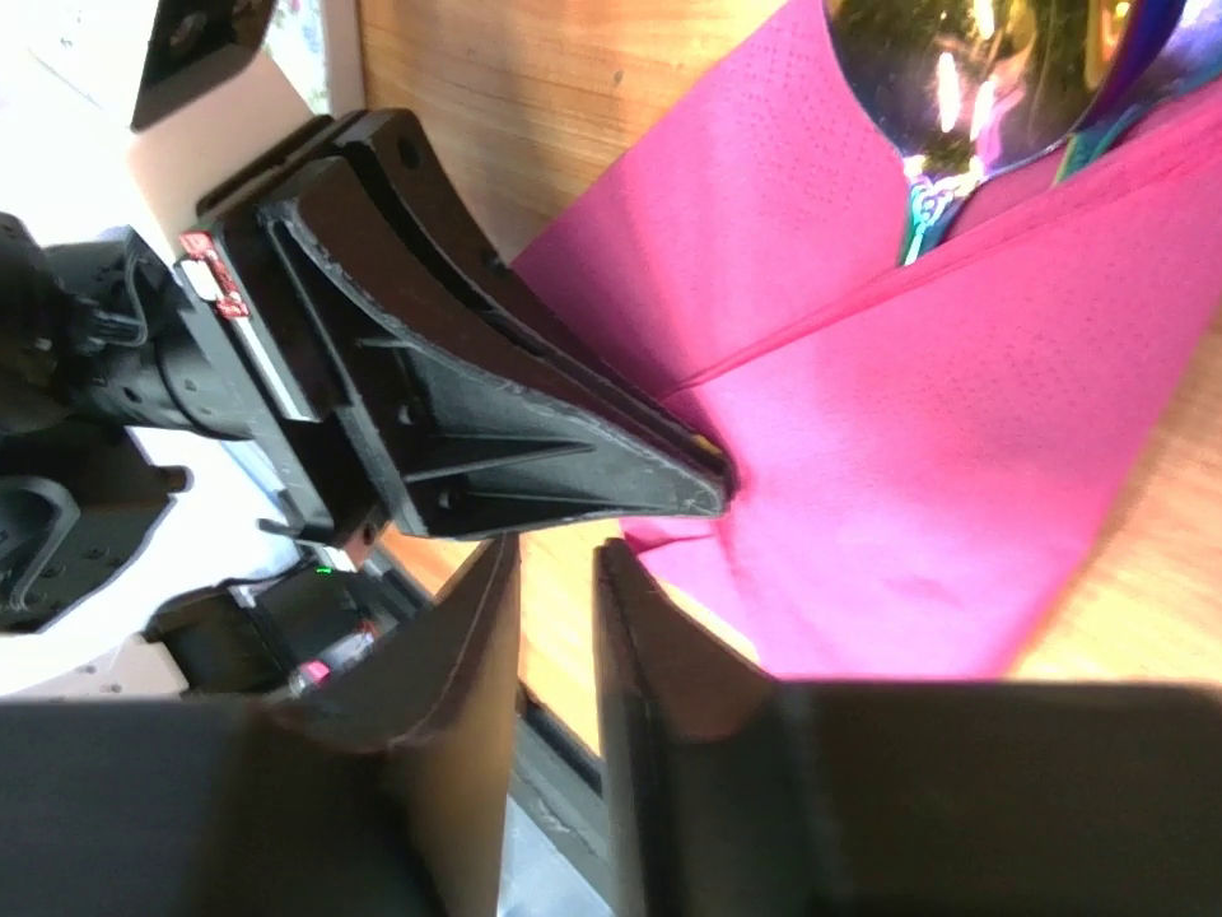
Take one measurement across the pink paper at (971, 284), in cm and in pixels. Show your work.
Physical size ≈ 10.5 cm
Edges: (661, 121), (1171, 389)
Size in the image = √((1171 - 661)² + (389 - 121)²) = 576 px
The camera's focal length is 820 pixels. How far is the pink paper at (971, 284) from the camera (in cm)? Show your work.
Distance = focal length · physical size / size in the image = 820 · 10.5 / 576 = 14.9 cm
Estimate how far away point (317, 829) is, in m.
0.040
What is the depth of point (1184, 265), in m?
0.112
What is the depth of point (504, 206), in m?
0.230
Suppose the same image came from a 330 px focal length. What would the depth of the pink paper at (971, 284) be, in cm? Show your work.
Distance = focal length · physical size / size in the image = 330 · 10.5 / 576 = 6.0 cm
